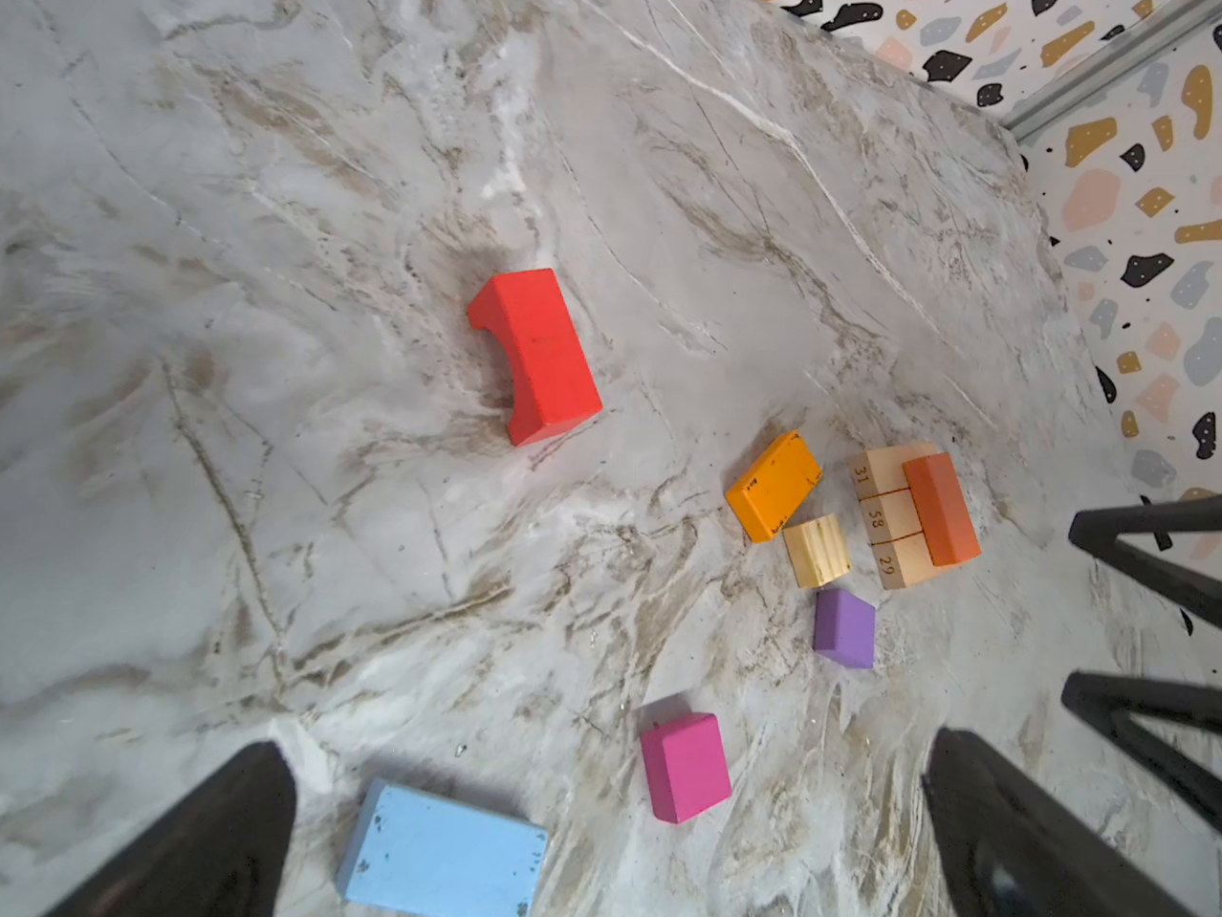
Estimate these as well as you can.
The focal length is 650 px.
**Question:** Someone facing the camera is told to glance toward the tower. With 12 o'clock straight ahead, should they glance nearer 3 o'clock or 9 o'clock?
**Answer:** 9 o'clock

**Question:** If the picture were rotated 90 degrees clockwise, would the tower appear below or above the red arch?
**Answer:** Below

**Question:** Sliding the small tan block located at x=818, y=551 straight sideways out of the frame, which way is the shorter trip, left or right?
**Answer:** Right

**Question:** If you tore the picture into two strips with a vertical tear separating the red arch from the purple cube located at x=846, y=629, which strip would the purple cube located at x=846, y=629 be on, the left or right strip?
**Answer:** Right

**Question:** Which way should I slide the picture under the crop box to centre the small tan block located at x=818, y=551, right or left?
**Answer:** Left

